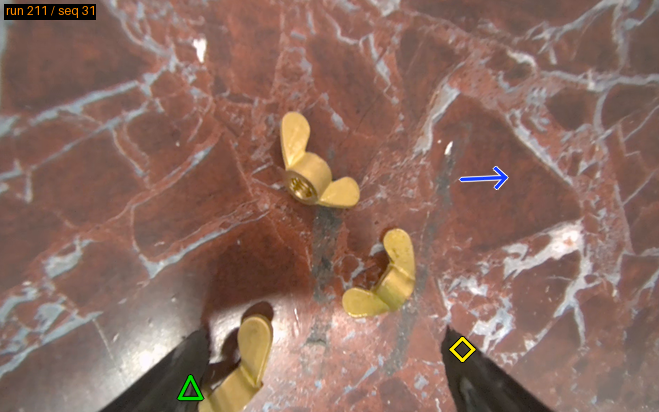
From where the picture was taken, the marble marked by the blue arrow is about 115 millimeters away.
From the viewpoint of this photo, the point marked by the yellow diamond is 82 millimeters away.
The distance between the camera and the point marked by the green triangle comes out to 81 millimeters.
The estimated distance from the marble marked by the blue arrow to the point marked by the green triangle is 153 millimeters.
